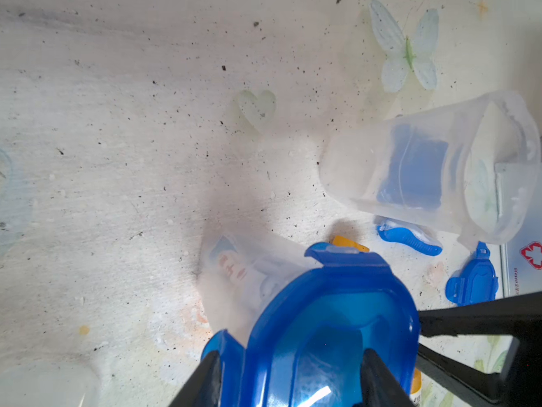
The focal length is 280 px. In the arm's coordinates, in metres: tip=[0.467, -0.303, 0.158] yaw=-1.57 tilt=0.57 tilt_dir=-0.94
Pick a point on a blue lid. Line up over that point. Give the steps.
Blue lid: at (291, 387)
Where the gripper would land: (295, 367)
Offset right in the image ≈ -0.002 m
Offset up in the image ≈ -0.006 m
Image right, in the arm's axes = (cos(yaw), sin(yaw)) = (cos(-1.57), sin(-1.57)) = (0.001, -1.000)
Image up, in the arm's axes = (-sin(yaw), cos(yaw)) = (1.000, 0.001)
Move = offset right × image right + offset up × image up = -0.002 × (0.001, -1.000) + (-0.006) × (1.000, 0.001) = (-0.006, 0.002) m
Goal = tip + move = (0.467, -0.303) + (-0.006, 0.002) = (0.461, -0.301) m
Length of the move = √((-0.006)² + 0.002²) = 0.006 m
Lined up already (within 0.02 m)? 0.006 < 0.02, so yes
